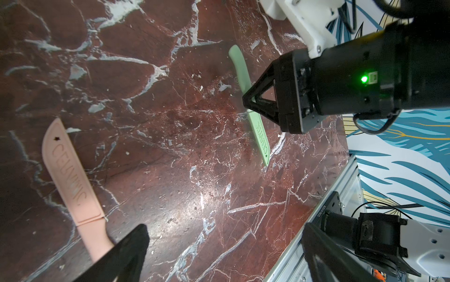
fingertip-to-sage green knife at pixel 259,133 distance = 18.2 centimeters
approach-axis distance from the jaw tips to the pink knife at pixel 73,180 = 4.2 centimeters
side offset from the jaws to the pink knife at pixel 73,180 = 12.8 centimeters left
